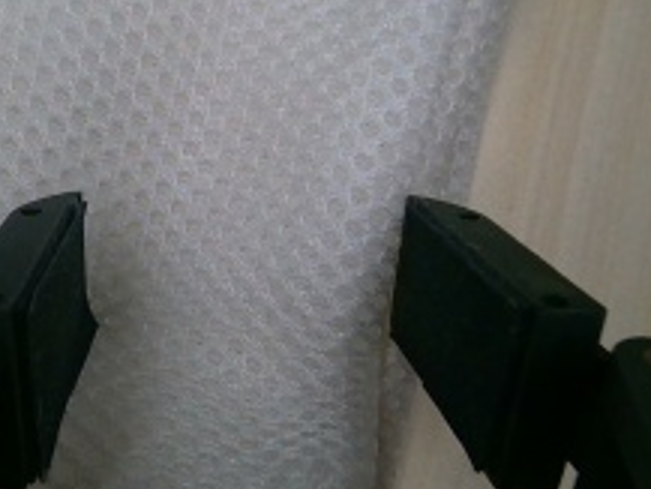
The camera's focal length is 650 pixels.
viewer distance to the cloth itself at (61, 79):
4.7 inches
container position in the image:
not in this picture
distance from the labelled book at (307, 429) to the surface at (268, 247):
labelled book not found
